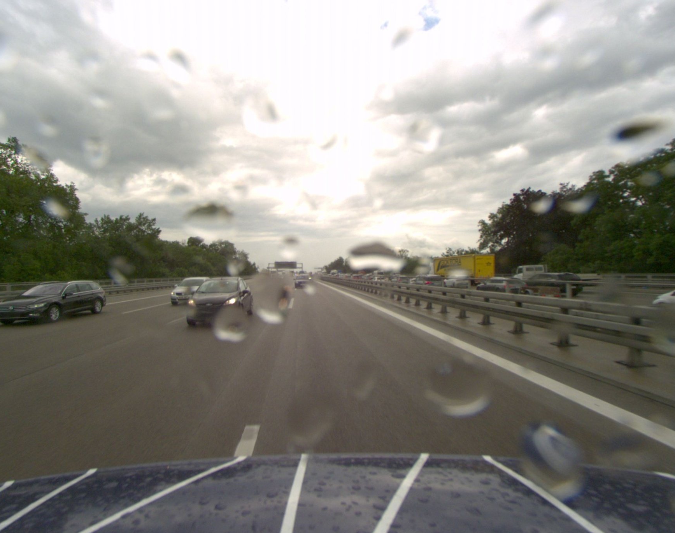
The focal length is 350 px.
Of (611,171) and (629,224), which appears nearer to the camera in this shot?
(629,224)

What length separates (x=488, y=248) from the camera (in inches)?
3238

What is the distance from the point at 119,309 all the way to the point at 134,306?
5.84 ft

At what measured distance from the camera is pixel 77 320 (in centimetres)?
1294

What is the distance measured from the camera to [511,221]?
223 ft

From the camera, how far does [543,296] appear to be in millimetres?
23013

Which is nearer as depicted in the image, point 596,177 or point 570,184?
point 596,177

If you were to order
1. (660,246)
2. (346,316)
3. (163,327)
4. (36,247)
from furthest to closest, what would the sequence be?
1. (660,246)
2. (36,247)
3. (346,316)
4. (163,327)

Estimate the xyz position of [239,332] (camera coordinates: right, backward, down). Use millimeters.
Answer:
(-2833, -9703, 1888)

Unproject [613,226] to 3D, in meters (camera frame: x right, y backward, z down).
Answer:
(31.34, -44.25, -4.53)

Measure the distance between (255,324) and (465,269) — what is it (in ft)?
140

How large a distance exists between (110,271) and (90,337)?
36.6 m

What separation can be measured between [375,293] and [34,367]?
63.7 feet

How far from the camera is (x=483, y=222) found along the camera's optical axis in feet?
265

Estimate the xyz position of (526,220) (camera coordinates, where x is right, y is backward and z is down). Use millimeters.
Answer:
(33356, -67622, -8030)

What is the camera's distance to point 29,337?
9.42 meters

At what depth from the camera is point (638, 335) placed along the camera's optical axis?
884 cm

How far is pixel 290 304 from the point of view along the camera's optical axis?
1786cm

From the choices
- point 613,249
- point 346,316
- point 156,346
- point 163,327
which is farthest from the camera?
point 613,249

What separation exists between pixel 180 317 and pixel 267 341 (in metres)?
6.87

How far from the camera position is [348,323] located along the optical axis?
36.2 ft

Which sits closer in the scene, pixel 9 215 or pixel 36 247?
pixel 9 215

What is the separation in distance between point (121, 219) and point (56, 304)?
3783 cm
